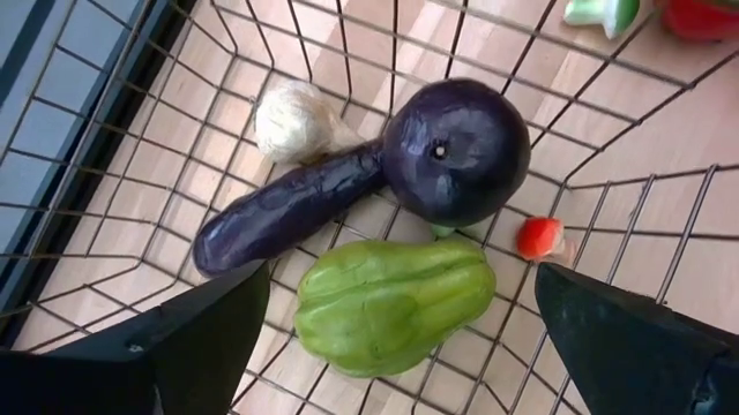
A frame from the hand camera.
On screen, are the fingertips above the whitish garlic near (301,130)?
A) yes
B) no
B

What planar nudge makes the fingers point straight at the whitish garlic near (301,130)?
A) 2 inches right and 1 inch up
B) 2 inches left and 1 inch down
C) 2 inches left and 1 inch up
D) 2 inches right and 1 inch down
C

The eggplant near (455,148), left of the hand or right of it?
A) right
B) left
A

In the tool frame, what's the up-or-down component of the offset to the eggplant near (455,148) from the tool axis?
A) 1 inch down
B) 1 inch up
B

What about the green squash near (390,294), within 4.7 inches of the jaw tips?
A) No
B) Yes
B

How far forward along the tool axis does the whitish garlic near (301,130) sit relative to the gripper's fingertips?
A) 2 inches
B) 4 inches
B

